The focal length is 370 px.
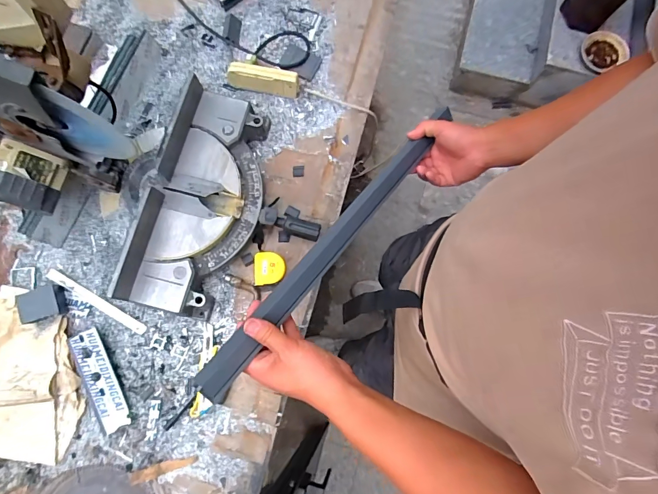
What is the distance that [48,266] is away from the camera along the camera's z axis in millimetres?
799

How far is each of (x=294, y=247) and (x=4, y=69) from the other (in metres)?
0.536

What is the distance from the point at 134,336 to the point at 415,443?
0.643 meters

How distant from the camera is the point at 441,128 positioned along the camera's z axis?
64.1 centimetres

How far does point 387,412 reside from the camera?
1.341ft

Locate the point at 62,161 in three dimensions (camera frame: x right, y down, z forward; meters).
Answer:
(-0.479, -0.152, 0.667)

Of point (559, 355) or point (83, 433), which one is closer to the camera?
point (559, 355)

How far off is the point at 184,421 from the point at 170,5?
989 millimetres

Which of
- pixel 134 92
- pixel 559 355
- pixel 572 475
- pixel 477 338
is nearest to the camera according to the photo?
pixel 572 475

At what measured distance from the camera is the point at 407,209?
159.1 cm

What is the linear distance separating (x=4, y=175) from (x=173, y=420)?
53.5cm

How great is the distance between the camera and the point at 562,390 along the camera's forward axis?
0.231 m

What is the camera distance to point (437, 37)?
1799 mm

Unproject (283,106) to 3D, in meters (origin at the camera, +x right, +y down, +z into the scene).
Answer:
(-0.109, -0.333, 0.894)

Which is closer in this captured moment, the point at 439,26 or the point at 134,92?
the point at 134,92

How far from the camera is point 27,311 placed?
760mm

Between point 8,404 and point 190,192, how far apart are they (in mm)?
565

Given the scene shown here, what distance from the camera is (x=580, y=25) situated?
5.091 ft

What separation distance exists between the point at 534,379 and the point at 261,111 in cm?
81.4

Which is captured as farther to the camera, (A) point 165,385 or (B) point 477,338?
(A) point 165,385

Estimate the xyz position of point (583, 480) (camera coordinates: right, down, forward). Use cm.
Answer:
(14.0, 12.8, 20.6)

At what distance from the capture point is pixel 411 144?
66.5cm

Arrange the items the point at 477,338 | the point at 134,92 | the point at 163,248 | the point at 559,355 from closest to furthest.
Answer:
the point at 559,355, the point at 477,338, the point at 163,248, the point at 134,92
